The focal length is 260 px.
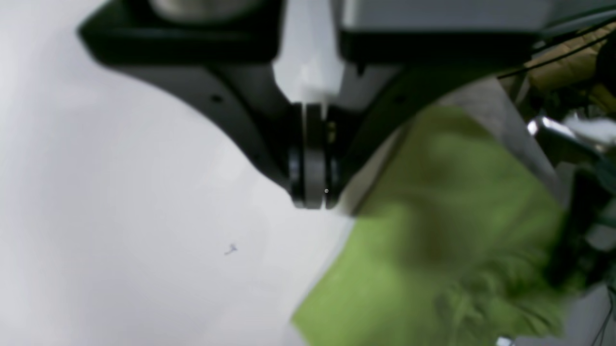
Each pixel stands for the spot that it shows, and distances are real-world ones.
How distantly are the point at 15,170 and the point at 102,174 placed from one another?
0.03m

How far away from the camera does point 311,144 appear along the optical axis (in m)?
0.09

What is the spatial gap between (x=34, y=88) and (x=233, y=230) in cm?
10.9

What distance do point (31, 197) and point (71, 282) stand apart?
41 mm

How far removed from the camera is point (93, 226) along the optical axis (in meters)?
0.12

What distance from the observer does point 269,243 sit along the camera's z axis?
158mm

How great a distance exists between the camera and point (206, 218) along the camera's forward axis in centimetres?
14.1

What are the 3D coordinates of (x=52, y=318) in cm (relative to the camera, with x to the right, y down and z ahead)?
(-11.3, 6.4, 11.1)

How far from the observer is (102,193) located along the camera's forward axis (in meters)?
0.12

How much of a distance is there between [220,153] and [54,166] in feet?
0.23

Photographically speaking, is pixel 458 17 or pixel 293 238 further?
pixel 293 238

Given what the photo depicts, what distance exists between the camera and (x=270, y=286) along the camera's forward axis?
6.26 inches

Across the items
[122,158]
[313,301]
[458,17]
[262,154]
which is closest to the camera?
[458,17]

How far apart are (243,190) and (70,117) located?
8.3 centimetres

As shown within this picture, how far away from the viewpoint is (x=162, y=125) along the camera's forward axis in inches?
5.18

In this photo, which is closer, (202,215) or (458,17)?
(458,17)

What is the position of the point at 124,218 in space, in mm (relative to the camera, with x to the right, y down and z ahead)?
(-87, 22, 124)

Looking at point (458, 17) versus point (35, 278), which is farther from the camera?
point (35, 278)

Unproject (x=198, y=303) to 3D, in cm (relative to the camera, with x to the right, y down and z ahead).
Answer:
(-5.9, 7.0, 14.0)

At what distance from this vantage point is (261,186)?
155mm

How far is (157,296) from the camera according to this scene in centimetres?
13.1

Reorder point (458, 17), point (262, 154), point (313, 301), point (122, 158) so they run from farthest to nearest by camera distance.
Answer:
point (313, 301), point (122, 158), point (262, 154), point (458, 17)

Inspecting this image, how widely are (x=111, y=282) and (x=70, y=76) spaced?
0.10 metres
